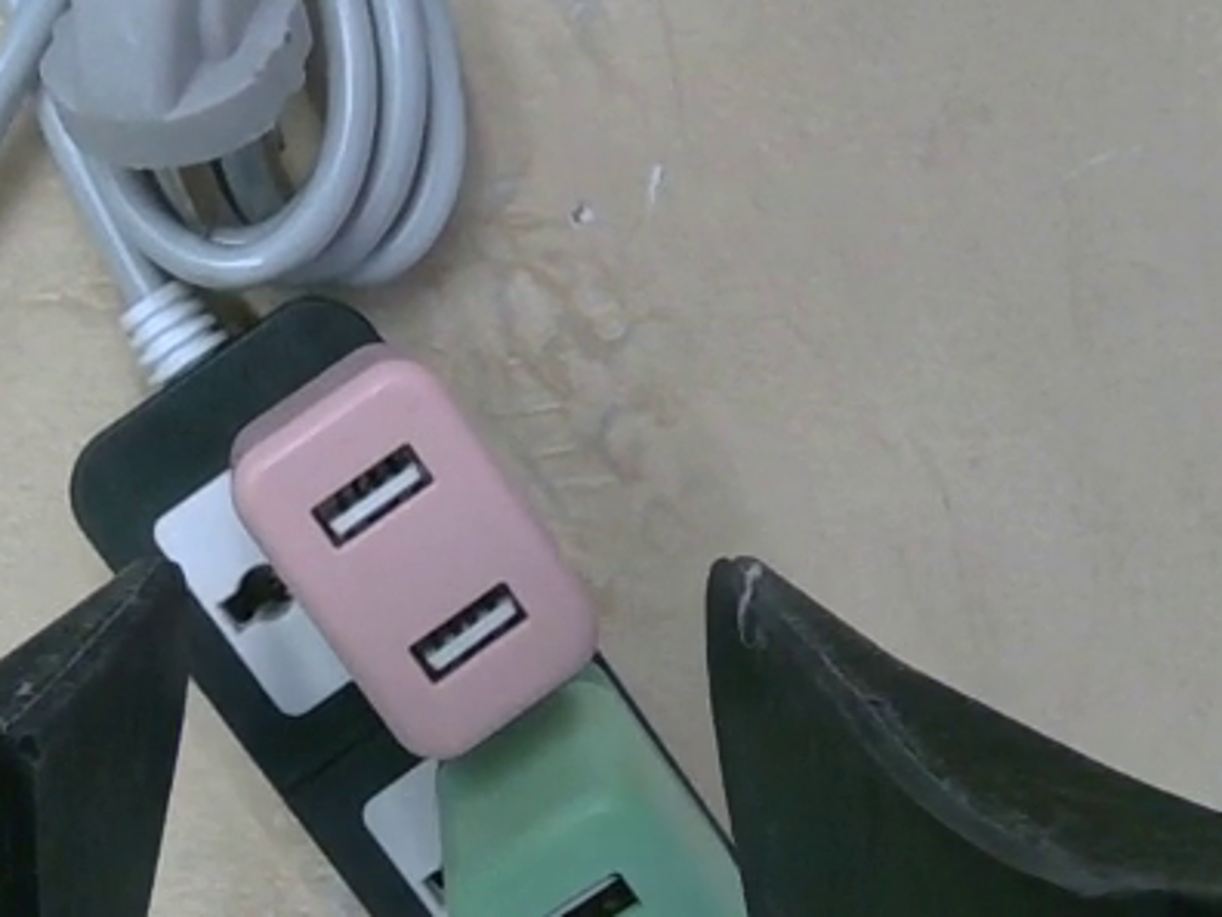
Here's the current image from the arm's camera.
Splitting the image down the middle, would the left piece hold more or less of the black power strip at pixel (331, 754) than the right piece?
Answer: more
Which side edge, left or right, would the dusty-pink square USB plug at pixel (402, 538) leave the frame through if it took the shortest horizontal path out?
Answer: left
